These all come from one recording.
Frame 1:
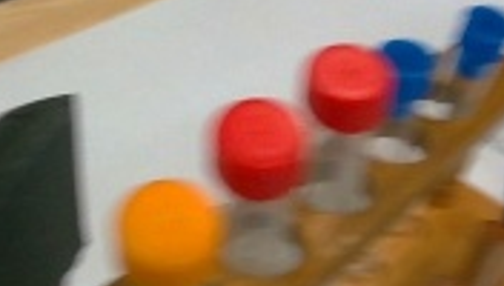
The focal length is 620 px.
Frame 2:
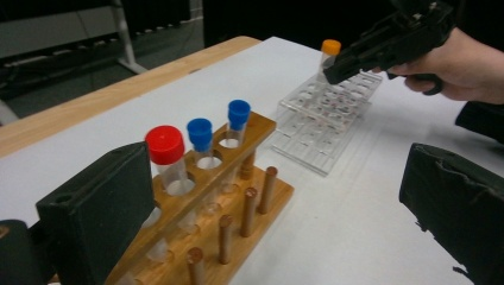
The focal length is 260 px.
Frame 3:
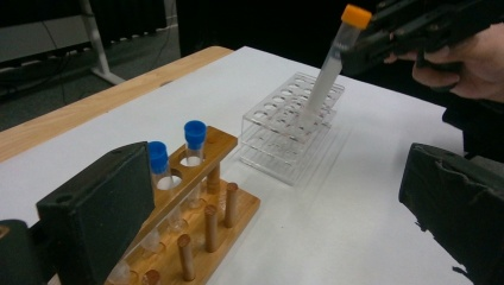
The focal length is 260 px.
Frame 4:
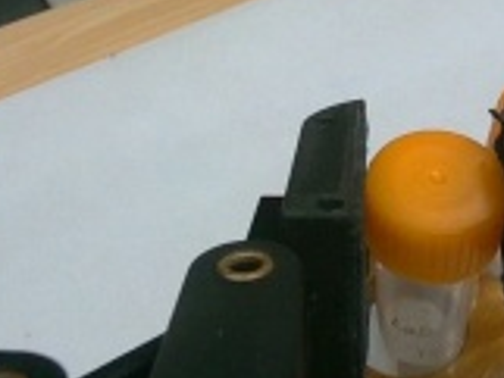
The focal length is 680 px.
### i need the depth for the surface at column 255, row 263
73 mm

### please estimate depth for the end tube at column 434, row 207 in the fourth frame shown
80 mm

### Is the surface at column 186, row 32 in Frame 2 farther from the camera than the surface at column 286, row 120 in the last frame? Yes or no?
yes

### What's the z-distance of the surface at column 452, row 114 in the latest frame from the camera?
286 mm

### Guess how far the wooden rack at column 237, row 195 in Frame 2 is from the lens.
260 mm

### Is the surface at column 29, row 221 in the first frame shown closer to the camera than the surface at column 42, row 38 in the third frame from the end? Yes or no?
yes

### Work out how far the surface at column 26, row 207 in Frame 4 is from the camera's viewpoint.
284 mm

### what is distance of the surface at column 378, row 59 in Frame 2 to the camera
286 mm

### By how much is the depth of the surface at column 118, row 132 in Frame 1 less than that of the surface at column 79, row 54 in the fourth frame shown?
65 mm

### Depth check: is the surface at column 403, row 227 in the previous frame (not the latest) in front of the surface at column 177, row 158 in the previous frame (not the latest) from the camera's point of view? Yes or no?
no

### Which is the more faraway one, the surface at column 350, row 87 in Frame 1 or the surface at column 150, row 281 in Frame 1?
the surface at column 350, row 87 in Frame 1

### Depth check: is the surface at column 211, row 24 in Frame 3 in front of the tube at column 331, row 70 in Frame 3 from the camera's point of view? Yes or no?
no

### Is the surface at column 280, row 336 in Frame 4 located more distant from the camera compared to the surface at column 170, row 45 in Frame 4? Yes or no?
no

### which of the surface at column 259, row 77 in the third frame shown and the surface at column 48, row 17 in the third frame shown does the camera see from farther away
the surface at column 48, row 17 in the third frame shown

